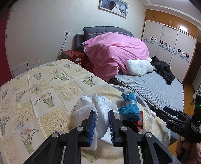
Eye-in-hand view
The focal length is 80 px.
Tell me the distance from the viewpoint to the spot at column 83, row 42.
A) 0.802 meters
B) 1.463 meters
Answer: B)
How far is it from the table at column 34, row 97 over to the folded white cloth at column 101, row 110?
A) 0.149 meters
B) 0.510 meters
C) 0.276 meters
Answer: C)
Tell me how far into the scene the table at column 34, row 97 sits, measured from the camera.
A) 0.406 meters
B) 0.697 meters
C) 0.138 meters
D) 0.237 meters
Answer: D)
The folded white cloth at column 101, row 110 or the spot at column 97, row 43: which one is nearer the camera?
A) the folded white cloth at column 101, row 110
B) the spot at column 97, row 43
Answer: A)
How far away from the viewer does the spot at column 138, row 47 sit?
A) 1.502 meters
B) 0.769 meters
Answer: A)
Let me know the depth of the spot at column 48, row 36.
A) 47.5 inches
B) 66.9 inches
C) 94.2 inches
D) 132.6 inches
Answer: A)
